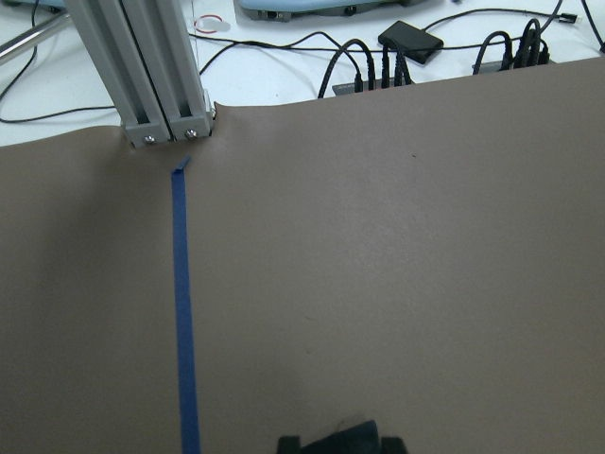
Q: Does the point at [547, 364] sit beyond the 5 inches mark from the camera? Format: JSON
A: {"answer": true}
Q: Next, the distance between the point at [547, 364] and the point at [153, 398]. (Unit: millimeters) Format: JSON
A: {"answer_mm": 234}
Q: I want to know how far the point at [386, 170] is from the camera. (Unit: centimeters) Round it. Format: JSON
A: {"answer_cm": 34}
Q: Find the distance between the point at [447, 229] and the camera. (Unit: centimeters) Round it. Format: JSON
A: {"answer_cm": 31}
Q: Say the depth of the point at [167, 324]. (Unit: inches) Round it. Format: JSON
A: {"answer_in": 11}
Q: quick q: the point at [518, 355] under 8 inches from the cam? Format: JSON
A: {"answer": false}
